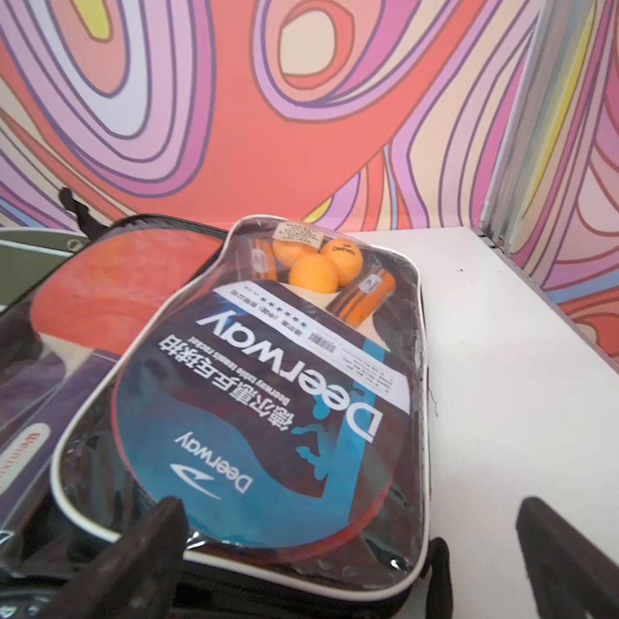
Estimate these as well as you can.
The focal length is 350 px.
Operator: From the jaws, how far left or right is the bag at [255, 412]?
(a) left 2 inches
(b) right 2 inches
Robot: a
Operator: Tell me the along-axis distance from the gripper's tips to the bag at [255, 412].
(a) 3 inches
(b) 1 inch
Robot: a
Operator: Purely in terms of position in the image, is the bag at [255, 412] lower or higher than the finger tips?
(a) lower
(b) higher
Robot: b
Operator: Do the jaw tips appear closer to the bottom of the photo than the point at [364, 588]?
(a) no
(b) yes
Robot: a
